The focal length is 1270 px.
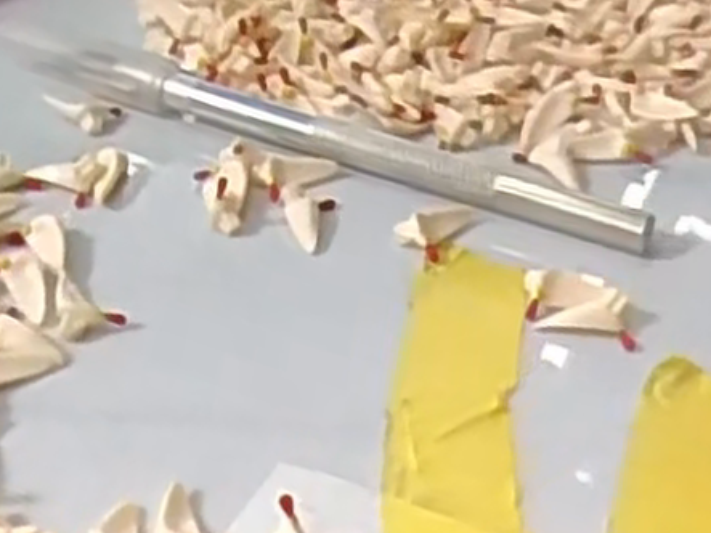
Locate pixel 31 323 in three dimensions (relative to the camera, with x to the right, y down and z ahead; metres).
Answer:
(-0.053, 0.009, 0.209)

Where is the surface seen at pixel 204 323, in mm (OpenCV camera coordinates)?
(-26, 10, 216)

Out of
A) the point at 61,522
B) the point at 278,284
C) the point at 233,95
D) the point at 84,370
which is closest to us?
the point at 61,522

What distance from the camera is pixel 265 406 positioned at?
0.199 metres

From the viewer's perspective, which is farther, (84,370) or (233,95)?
(233,95)

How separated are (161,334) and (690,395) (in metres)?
0.087

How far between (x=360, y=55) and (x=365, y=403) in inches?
4.13

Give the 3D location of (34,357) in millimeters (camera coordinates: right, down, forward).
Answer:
(-51, 14, 201)

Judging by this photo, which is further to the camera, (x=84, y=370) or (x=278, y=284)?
(x=278, y=284)

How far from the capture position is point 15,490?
181mm

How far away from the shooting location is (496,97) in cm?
27.0

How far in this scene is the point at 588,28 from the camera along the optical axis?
29.3 centimetres

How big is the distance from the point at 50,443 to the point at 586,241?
0.345ft

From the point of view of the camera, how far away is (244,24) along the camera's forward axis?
0.937ft

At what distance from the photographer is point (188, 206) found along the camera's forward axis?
24.3cm

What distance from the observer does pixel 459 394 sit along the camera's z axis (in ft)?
0.661

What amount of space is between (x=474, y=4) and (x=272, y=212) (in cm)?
9.3

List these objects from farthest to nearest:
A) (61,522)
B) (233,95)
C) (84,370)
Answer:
(233,95)
(84,370)
(61,522)

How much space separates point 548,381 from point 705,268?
0.047 meters

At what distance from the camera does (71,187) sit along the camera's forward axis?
24.3 cm

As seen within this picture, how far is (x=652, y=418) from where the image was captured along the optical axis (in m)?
0.199

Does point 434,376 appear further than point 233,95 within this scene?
No
